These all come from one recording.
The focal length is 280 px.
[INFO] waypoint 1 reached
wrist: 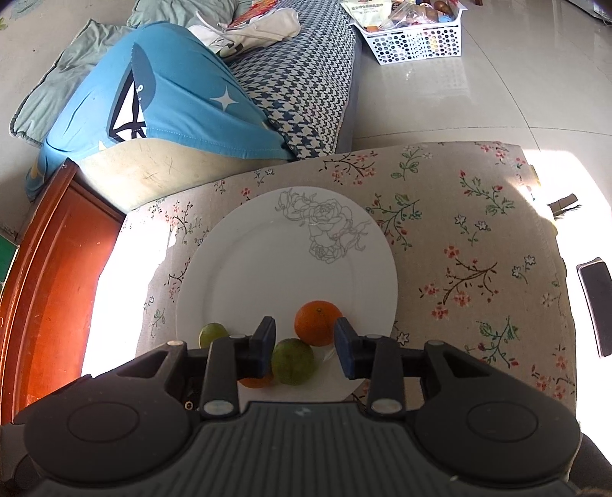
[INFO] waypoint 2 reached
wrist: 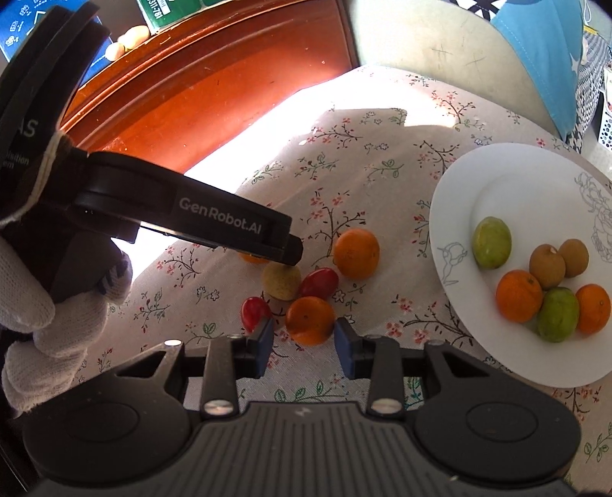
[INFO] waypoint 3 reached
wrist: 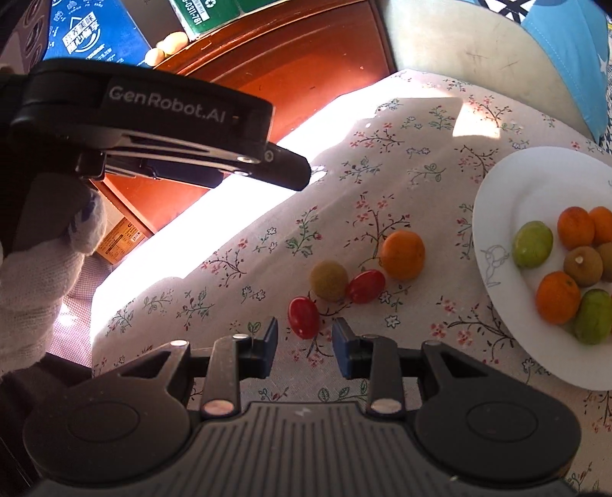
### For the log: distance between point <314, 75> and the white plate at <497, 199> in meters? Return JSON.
{"estimate_m": 0.279}

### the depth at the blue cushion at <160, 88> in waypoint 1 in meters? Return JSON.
{"estimate_m": 0.218}

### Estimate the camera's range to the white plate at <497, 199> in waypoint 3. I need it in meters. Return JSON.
{"estimate_m": 0.174}

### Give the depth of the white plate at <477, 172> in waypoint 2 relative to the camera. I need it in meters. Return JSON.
{"estimate_m": 0.192}

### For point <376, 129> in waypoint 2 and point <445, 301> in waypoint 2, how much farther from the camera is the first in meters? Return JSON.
{"estimate_m": 0.105}

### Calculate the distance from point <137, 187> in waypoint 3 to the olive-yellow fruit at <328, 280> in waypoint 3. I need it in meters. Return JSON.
{"estimate_m": 0.270}

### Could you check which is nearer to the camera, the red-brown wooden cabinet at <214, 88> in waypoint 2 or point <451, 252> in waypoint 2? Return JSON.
{"estimate": "point <451, 252> in waypoint 2"}

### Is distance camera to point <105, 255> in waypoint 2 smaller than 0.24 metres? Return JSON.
{"estimate": true}

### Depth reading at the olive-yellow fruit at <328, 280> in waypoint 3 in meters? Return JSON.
{"estimate_m": 0.188}

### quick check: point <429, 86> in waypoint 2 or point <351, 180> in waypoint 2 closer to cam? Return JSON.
{"estimate": "point <351, 180> in waypoint 2"}

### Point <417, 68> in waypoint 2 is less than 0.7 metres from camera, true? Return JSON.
{"estimate": true}

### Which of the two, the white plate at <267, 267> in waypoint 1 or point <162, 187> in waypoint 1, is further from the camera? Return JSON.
{"estimate": "point <162, 187> in waypoint 1"}

